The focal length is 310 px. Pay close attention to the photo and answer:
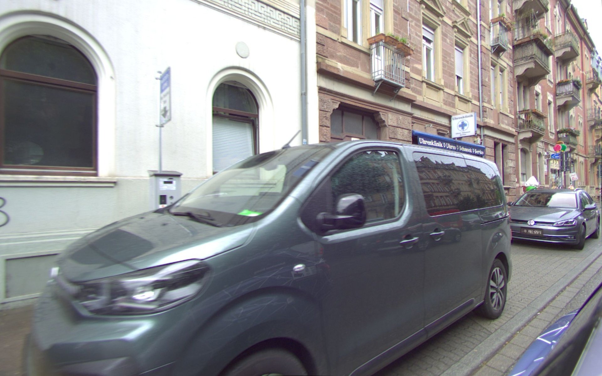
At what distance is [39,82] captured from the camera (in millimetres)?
4365

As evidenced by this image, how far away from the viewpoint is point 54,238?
4.19 metres

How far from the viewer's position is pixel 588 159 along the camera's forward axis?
2946 centimetres

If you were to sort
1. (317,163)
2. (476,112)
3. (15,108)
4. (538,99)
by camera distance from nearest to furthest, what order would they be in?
(317,163), (15,108), (476,112), (538,99)

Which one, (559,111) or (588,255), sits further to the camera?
(559,111)

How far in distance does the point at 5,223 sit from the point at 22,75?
1.94 metres

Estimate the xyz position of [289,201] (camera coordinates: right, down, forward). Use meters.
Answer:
(-0.09, 0.20, 3.78)

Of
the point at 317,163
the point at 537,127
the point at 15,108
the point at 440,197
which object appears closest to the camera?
the point at 317,163

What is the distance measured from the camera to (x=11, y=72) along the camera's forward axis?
4.19 metres

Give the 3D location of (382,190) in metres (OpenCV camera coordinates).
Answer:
(0.78, 0.05, 2.85)

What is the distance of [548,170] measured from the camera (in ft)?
65.8

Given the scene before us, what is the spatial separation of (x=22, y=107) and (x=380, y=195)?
308 inches

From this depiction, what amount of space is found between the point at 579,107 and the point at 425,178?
115 feet

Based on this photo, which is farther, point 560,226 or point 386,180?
point 560,226

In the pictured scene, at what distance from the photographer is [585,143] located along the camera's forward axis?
28523mm

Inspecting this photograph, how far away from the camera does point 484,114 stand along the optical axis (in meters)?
13.5

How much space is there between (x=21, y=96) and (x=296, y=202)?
8.49m

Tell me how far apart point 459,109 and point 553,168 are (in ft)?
46.3

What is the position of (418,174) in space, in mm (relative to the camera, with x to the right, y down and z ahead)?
(1020, -75, 2613)

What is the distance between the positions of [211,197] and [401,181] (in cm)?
177

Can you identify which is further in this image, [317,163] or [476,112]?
[476,112]

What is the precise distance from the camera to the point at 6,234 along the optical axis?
384 centimetres

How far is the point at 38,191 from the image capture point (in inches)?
160
